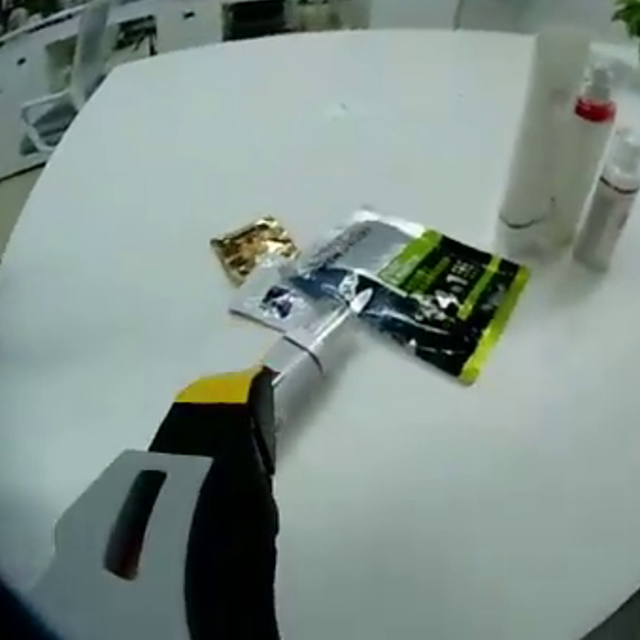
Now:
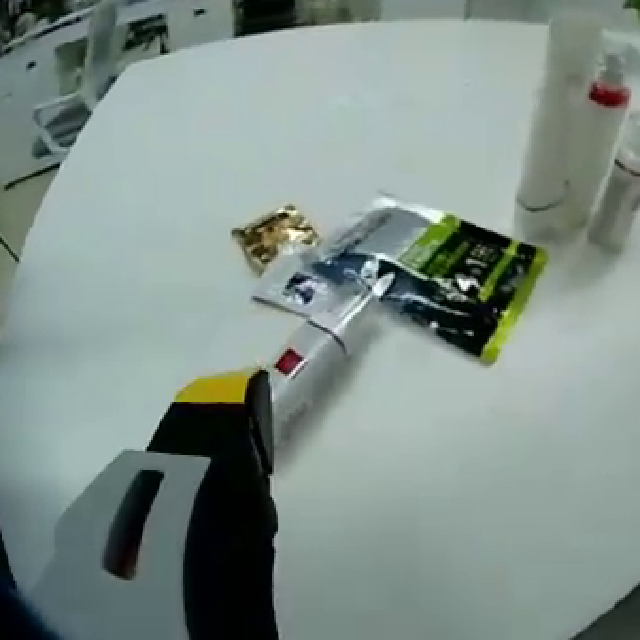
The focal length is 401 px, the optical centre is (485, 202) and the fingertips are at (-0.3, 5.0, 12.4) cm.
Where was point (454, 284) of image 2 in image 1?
[433, 301]
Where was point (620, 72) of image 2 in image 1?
[606, 87]
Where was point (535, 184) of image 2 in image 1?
[519, 199]
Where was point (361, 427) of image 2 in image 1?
[343, 442]
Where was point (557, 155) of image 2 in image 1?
[542, 171]
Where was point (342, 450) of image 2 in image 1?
[322, 465]
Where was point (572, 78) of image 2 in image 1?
[558, 93]
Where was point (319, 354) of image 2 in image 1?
[295, 371]
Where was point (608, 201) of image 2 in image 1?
[594, 218]
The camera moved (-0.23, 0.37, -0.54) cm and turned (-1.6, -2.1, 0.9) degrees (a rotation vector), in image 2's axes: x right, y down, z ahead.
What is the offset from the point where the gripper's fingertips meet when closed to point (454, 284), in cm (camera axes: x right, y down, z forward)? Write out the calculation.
In image 1: (433, 301)
Lens distortion: small
Corrected for the turn = (433, 301) rotated by (1.6, 2.1, -0.9) degrees = (450, 290)
Disparity in y = 290 - 284 = 6 px, too small to triangulate
Depth by eye: about 28.0 cm
Right of the camera = (x - centre x) * depth / focal length = (454 - 485) * 28.0 / 401 = -2.2 cm
Down from the camera = (y - centre y) * depth / focal length = (284 - 202) * 28.0 / 401 = 5.7 cm
Offset = (right, down, depth) - fingertips = (-2.2, 5.7, 28.0) - (-0.3, 5.0, 12.4) = (-1.9, 0.7, 15.6) cm
Is that point where the fingertips would close? no
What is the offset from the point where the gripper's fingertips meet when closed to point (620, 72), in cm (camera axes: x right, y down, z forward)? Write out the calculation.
In image 1: (606, 87)
Lens distortion: too large to triangulate
Depth by eye: about 29.4 cm
Right of the camera: about 10.7 cm
Down from the camera: about -10.3 cm
Offset = (right, down, depth) - fingertips = (10.7, -10.3, 29.4) - (-0.3, 5.0, 12.4) = (11.0, -15.3, 17.0) cm
Is that point where the fingertips would close? no
